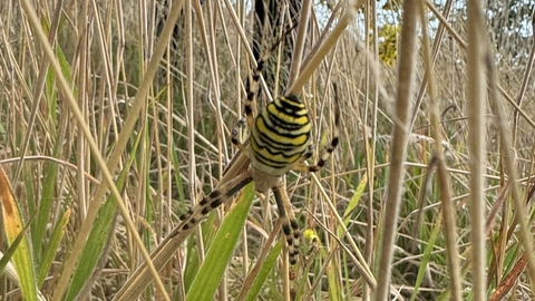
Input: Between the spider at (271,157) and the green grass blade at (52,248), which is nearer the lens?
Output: Should be the spider.
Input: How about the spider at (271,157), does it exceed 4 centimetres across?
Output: No
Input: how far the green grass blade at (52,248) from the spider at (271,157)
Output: Just about 6.4 centimetres.
